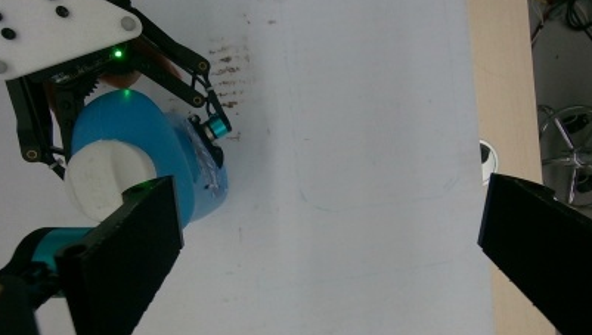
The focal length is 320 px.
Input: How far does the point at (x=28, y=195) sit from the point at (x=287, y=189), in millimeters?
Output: 244 mm.
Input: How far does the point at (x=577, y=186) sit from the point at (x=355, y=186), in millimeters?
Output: 1028 mm.
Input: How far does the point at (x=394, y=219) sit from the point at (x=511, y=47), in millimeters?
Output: 249 mm.
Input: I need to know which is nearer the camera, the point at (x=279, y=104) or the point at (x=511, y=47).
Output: The point at (x=279, y=104).
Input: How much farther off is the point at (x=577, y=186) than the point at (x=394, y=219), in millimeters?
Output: 640 mm.
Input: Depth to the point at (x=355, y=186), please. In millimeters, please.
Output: 332 mm.
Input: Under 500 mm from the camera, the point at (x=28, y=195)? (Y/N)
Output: Y.
